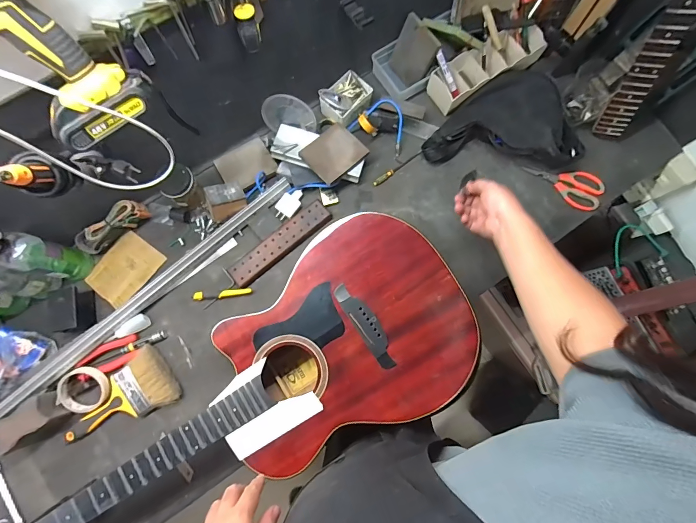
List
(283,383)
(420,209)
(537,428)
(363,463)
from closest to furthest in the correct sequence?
(537,428) → (363,463) → (283,383) → (420,209)

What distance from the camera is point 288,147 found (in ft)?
2.44

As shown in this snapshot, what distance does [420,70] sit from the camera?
78.6 centimetres

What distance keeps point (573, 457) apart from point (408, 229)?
453mm

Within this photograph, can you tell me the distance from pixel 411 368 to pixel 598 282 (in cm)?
70.3

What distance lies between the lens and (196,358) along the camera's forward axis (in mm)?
702

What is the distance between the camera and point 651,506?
0.604 feet

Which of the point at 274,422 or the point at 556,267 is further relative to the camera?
the point at 274,422

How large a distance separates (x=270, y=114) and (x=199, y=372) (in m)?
0.58

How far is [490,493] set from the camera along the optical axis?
250 millimetres

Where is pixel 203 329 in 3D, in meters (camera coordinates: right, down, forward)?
(-0.303, 0.143, 0.708)

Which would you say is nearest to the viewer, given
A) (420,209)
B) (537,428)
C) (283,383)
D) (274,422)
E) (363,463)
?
(537,428)

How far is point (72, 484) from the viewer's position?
0.66m

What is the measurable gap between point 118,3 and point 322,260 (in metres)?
0.45

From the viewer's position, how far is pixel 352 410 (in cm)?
58.7

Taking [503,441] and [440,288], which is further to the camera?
[440,288]

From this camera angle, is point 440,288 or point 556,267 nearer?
point 556,267

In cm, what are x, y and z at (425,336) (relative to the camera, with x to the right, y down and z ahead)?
(14.1, 13.6, 61.5)

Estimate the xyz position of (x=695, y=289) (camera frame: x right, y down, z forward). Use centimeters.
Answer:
(82.1, 6.6, 81.6)

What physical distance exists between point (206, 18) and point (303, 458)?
694 millimetres

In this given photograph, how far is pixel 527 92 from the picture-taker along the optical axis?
0.78 m

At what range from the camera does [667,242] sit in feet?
2.90

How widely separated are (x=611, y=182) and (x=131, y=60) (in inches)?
41.67
